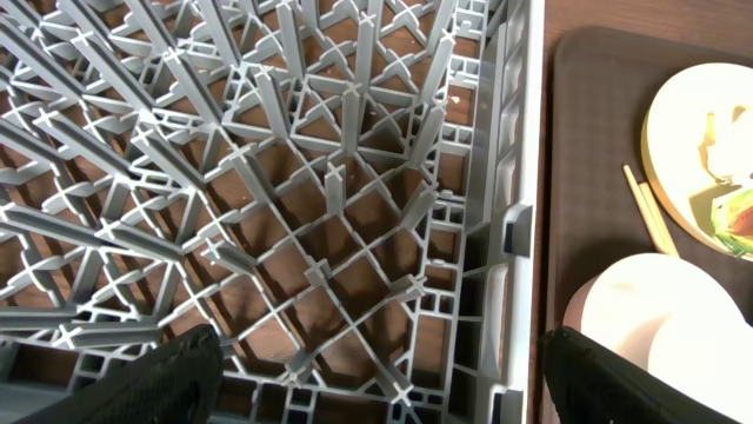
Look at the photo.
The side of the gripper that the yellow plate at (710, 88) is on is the right.
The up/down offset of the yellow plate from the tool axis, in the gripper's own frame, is 2 centimetres up.
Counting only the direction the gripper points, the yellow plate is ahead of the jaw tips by 29 centimetres.
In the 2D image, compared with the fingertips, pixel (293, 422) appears lower.
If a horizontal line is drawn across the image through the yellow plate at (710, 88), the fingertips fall below it.
